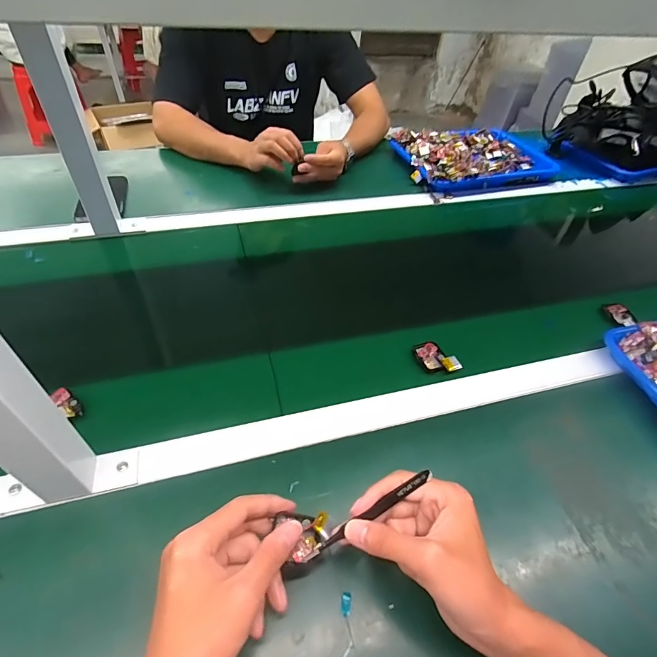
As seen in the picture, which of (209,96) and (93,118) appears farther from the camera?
(93,118)

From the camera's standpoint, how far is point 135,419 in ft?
1.476

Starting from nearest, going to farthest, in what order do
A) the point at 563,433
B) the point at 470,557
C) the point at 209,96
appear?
the point at 470,557 → the point at 563,433 → the point at 209,96

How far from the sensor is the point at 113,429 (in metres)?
0.435

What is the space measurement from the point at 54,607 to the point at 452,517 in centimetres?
33.9

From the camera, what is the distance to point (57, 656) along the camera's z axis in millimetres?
318

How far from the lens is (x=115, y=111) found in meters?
2.199

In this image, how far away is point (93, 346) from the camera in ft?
2.320

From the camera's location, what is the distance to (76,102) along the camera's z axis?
50.8cm

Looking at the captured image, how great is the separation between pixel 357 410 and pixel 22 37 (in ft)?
2.282

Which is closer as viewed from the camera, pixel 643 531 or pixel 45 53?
pixel 643 531

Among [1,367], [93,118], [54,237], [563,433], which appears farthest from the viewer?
[93,118]

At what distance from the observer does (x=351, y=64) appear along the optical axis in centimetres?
96.1

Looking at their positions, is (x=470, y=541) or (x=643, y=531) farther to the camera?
(x=643, y=531)

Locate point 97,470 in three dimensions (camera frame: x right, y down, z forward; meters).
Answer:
(-0.230, 0.140, 0.390)

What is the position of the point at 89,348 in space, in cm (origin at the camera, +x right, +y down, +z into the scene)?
(-43.2, 3.5, 70.3)

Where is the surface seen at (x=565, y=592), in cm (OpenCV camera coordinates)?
(21.1, 23.5, 36.1)

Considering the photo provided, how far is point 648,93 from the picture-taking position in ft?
3.384

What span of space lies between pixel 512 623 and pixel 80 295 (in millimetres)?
728

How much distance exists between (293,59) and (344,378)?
810 mm

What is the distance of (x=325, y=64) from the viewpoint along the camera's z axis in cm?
96.7

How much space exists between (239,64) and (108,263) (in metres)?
0.579

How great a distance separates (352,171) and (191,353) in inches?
21.81
